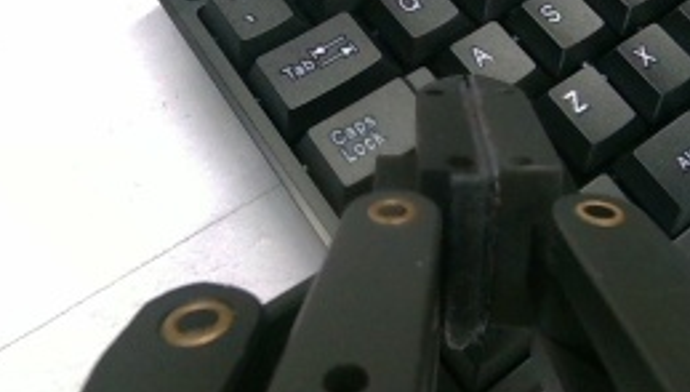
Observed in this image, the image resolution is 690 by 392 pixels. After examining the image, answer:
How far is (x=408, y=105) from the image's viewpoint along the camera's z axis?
0.110m

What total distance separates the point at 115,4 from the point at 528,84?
0.332ft

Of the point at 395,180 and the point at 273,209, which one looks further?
the point at 273,209

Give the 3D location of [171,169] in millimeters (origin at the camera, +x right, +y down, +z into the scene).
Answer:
(-36, -6, 129)

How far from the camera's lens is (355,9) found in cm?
12.3

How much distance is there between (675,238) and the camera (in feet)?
0.331

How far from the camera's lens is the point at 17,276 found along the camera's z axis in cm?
12.2

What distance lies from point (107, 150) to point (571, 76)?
0.100m

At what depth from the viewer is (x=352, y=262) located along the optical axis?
0.064 meters

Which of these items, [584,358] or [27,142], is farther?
[27,142]

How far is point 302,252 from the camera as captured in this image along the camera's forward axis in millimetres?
120

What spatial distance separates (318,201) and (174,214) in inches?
1.39

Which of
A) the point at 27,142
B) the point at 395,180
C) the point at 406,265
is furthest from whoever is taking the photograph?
the point at 27,142

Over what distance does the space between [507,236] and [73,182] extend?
0.312 ft

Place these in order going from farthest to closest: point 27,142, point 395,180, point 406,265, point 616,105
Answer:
point 27,142, point 616,105, point 395,180, point 406,265

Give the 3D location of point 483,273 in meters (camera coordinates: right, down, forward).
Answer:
(0.019, 0.011, 0.078)

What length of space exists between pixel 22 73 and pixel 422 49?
0.091 meters

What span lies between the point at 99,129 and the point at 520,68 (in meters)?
0.091

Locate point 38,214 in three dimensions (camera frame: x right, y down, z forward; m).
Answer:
(-0.062, 0.004, 0.127)

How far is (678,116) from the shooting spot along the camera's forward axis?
4.31 inches

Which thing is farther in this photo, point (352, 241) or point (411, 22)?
point (411, 22)

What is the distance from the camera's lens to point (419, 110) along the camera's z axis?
0.087 m

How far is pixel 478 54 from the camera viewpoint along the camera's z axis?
112 mm
